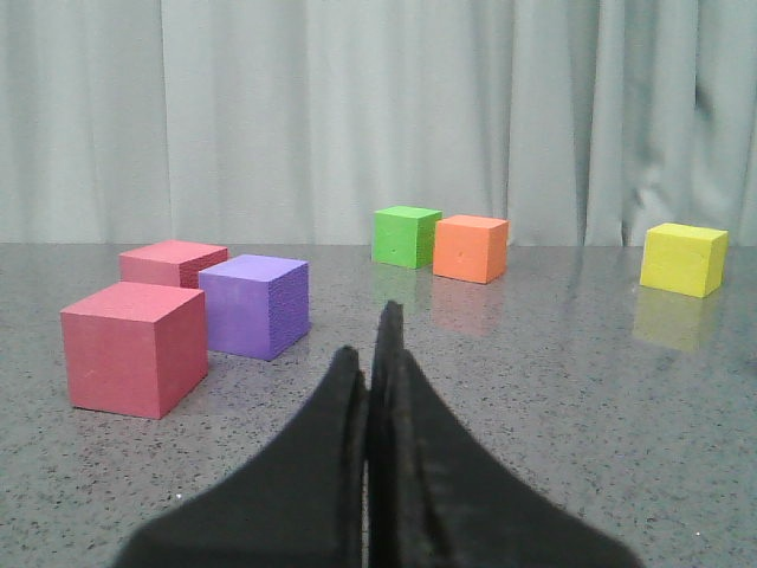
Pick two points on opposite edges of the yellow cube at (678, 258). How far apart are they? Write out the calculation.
True size ≈ 8.1 cm
Edges: (643, 254), (724, 265)
Size in the image = √((724 − 643)² + (265 − 254)²) = 82 px
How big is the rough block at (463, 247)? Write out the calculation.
True size ≈ 7.7 cm
Edges: (436, 245), (505, 252)
Size in the image = √((505 − 436)² + (252 − 245)²) = 69 px
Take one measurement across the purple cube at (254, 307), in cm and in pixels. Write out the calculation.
True size ≈ 8.2 cm
Edges: (253, 255), (255, 357)
Size in the image = √((255 − 253)² + (357 − 255)²) = 102 px
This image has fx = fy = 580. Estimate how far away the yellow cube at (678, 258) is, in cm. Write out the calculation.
Distance from the camera = focal length × true size / size in the image = 580 × 8.1 / 82 = 57.3 cm
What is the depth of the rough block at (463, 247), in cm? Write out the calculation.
Distance from the camera = focal length × true size / size in the image = 580 × 7.7 / 69 = 64.7 cm
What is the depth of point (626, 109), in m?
0.77
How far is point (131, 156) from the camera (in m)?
0.74
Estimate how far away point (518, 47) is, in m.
0.72
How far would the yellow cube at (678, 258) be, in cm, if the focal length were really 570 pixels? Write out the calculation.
Distance from the camera = focal length × true size / size in the image = 570 × 8.1 / 82 = 56.3 cm
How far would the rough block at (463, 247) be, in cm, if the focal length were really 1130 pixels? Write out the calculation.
Distance from the camera = focal length × true size / size in the image = 1130 × 7.7 / 69 = 126.1 cm
